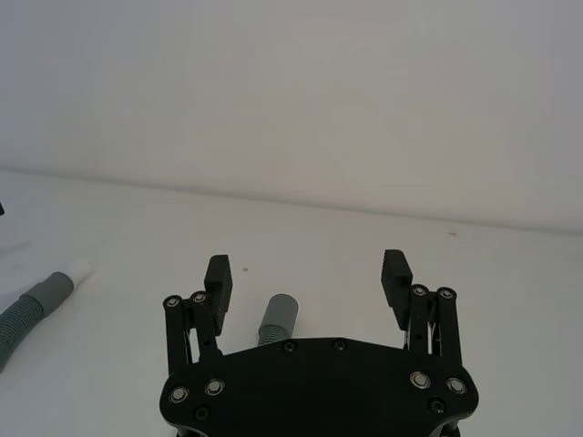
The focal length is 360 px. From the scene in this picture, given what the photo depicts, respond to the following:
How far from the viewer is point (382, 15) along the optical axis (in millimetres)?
361

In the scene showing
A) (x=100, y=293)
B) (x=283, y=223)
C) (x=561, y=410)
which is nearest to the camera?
(x=561, y=410)

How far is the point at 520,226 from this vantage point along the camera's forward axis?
0.463 metres

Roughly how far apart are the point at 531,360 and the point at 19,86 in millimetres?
665

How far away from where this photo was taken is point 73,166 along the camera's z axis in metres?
0.534

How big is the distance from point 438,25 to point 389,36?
0.048 meters

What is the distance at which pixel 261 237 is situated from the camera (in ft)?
1.413

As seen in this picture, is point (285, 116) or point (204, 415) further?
point (285, 116)

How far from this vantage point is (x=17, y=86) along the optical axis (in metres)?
0.478

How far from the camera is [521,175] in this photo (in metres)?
0.426

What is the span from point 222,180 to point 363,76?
9.19 inches

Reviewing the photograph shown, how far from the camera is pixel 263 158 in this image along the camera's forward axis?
0.474 metres

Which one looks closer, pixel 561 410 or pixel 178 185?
pixel 561 410

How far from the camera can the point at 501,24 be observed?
13.69 inches

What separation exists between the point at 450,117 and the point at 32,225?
1.677ft

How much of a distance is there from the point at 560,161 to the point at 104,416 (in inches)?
20.19

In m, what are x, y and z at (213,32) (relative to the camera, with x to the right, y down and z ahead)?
(-0.090, -0.210, 0.400)

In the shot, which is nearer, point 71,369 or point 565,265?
point 71,369

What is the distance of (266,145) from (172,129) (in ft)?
0.422

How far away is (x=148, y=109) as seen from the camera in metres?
0.466

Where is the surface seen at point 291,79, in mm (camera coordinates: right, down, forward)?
(-3, -161, 413)

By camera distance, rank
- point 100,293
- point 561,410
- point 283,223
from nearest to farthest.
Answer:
point 561,410, point 100,293, point 283,223

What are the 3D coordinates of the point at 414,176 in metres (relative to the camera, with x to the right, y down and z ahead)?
(0.152, -0.053, 0.450)
